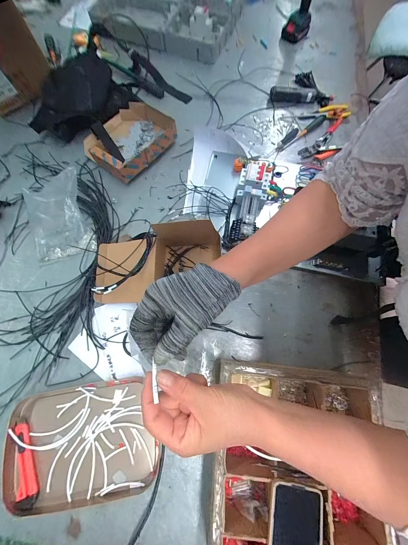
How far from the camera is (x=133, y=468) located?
0.457 m

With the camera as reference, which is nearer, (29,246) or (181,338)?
(181,338)

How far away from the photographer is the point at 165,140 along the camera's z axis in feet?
2.251

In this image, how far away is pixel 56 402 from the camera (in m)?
0.490

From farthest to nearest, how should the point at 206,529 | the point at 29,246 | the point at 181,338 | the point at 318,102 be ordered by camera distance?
the point at 318,102 → the point at 29,246 → the point at 206,529 → the point at 181,338

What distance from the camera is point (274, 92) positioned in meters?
0.806

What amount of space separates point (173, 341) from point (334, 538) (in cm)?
44.1

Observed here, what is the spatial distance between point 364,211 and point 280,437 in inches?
10.87

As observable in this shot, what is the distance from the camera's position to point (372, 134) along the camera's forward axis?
0.769 ft

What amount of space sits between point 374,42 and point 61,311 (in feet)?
7.289

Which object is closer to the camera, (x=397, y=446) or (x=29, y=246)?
(x=397, y=446)

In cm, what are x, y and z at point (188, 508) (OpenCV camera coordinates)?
(-3.1, 46.9, 44.0)

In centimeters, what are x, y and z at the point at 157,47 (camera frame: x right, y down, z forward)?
(-21.1, -102.6, 101.2)

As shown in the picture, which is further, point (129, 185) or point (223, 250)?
point (129, 185)

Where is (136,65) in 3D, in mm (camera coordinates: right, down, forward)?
(-238, -734, 783)

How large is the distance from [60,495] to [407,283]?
0.708 metres

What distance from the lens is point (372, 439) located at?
24.2cm

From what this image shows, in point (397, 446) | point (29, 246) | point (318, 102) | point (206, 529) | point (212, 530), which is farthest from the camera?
point (318, 102)

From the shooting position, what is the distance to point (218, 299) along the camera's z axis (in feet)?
0.731

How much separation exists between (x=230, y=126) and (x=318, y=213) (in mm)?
651

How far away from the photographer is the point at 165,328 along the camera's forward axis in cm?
24.6

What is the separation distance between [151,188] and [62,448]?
67.2 centimetres

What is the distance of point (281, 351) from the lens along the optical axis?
0.523 metres
